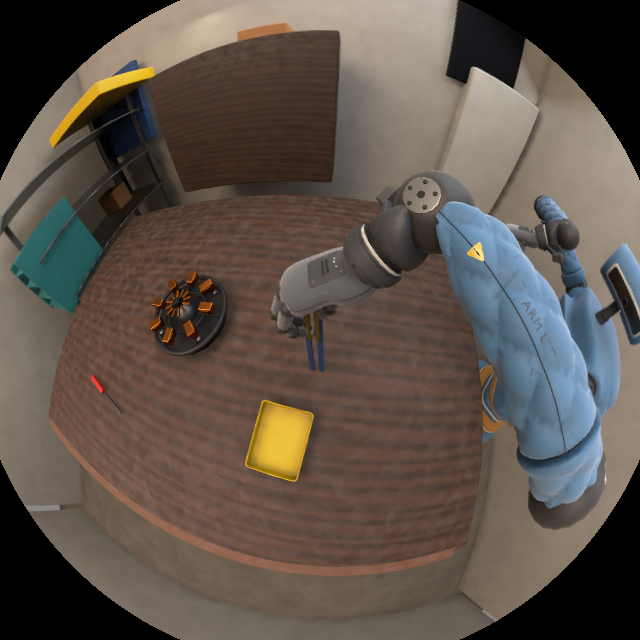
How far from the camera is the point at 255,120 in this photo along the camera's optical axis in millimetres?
655

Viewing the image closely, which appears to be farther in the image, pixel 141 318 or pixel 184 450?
pixel 141 318

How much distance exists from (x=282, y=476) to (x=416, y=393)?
0.408m

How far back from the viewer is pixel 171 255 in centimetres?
74.2

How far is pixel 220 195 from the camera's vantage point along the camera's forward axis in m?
1.498

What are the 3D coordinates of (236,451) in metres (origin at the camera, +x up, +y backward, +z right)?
(-0.336, -0.435, -0.213)

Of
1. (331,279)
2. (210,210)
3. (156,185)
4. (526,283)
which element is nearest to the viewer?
(526,283)

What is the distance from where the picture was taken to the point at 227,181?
0.980 meters

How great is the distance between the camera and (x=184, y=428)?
44.9 cm

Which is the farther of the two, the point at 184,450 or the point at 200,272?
the point at 200,272

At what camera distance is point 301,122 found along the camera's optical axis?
676mm

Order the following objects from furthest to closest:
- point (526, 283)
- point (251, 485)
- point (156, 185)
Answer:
point (156, 185), point (251, 485), point (526, 283)

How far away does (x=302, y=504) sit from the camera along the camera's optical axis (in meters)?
0.378

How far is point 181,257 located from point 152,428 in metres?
0.669

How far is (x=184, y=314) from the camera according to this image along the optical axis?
21.17 inches

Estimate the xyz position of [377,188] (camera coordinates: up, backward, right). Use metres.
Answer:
(1.021, -1.373, 0.447)

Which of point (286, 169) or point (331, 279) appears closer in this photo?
point (331, 279)

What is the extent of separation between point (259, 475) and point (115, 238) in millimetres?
2502

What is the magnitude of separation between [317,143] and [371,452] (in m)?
1.251

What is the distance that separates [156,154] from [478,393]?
100.71 inches

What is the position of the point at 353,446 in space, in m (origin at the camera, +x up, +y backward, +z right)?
(-0.313, -0.452, 0.083)

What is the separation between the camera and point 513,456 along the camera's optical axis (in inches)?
29.20

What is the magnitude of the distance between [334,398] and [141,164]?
2.387 meters
